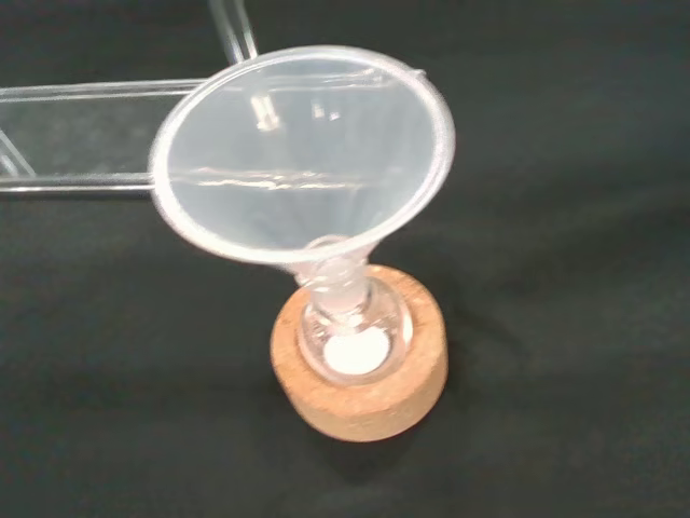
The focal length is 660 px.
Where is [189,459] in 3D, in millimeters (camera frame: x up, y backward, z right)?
(-90, -299, -71)

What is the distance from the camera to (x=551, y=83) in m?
0.41

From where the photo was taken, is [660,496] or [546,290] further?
[546,290]

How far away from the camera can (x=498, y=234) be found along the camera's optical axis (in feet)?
1.14

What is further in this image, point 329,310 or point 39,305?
point 39,305

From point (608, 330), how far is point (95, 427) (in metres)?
0.24

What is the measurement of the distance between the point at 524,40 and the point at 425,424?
0.28 metres

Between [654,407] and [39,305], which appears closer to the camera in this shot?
[654,407]

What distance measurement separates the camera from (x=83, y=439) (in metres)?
0.31

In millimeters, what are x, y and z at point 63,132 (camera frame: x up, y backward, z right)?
(87, -454, -194)

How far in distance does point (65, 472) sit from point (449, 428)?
0.576ft

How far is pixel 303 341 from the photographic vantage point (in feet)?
0.94

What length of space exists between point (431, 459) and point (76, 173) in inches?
11.45

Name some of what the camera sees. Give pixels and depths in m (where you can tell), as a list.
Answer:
- small round-bottom flask [347, 325]: 0.270 m
- clear plastic funnel [301, 167]
- cork ring [368, 389]

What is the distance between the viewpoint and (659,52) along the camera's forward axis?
412 millimetres

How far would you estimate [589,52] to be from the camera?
0.42 meters

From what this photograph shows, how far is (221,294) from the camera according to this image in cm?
35.1

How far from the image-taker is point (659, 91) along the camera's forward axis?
392 mm
